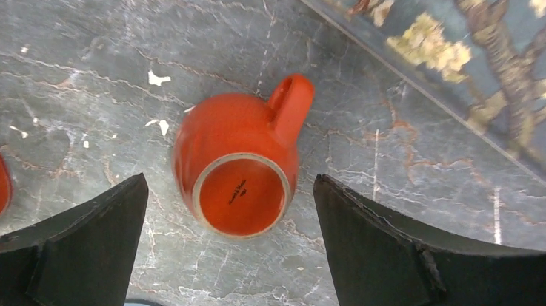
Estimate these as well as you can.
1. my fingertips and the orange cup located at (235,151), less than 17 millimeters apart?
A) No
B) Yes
A
